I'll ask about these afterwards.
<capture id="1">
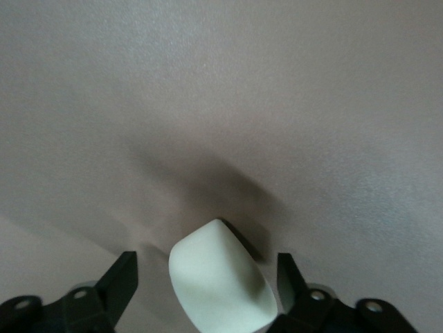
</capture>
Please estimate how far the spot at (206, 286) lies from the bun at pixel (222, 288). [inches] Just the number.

0.3

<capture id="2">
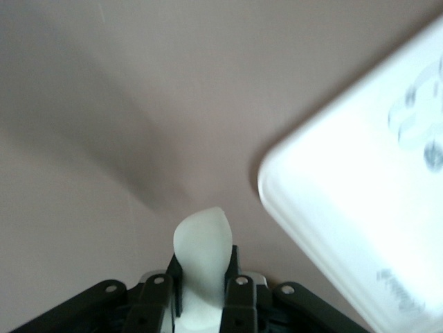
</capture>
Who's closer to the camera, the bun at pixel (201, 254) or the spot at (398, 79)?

bun at pixel (201, 254)

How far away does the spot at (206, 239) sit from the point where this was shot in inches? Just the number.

5.4

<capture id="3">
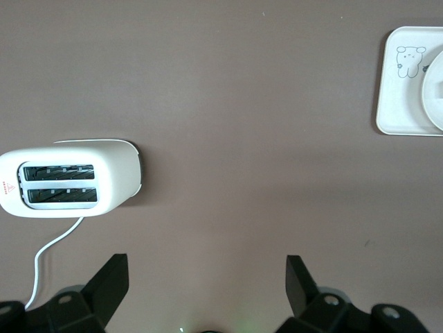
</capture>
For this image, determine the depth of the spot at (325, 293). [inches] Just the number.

4.3

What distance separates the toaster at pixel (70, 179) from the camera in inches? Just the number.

19.7

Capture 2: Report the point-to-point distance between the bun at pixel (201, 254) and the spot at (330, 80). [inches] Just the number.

6.4

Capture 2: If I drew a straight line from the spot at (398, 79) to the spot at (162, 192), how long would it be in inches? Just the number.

8.2

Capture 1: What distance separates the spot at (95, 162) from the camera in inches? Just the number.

6.0

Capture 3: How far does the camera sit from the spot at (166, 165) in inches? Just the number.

24.6

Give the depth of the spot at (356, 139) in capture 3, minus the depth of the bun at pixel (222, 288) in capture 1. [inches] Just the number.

18.4

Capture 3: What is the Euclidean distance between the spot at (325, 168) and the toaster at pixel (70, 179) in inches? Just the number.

21.1

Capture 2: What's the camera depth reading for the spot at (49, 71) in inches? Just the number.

7.3

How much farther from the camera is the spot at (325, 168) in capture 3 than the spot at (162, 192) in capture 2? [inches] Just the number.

15.2

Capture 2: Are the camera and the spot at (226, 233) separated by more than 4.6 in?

yep

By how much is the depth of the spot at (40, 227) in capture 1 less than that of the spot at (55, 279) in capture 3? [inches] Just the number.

20.7

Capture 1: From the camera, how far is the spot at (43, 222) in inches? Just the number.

6.4

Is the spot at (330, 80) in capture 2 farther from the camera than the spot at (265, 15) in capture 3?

nope

